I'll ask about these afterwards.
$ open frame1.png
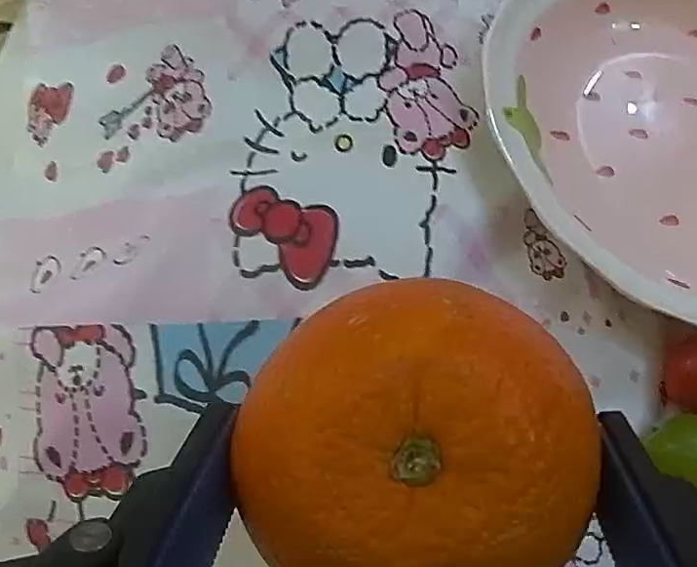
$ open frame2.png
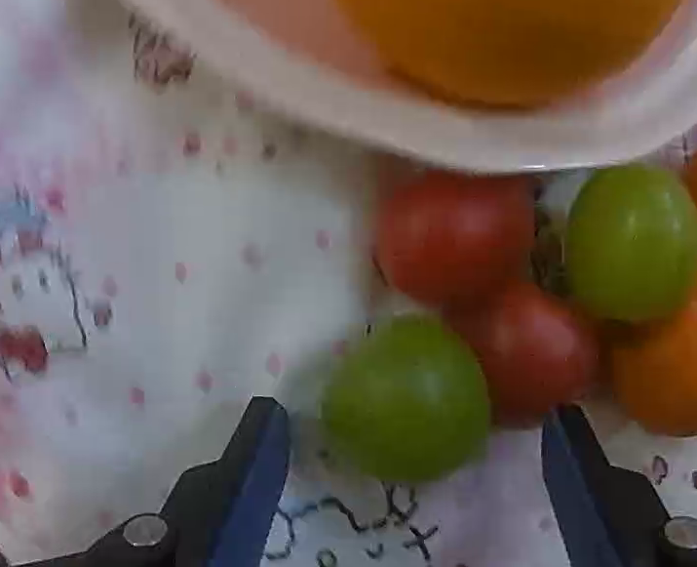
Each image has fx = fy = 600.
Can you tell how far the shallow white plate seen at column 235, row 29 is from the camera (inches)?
Somewhere near 4.2 inches.

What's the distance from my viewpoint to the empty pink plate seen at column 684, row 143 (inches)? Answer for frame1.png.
The camera is 9.3 inches from the empty pink plate seen at column 684, row 143.

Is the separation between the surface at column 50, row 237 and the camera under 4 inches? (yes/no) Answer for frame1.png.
No

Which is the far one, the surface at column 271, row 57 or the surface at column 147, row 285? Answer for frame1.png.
The surface at column 271, row 57, by depth.

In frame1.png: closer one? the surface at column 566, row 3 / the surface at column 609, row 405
The surface at column 609, row 405, it seems.

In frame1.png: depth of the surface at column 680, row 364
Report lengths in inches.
Maybe 7.4 inches.

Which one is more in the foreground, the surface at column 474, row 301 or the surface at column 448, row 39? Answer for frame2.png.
The surface at column 448, row 39 is closer.

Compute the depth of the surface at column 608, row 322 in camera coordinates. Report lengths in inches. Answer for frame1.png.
Depth: 8.2 inches.

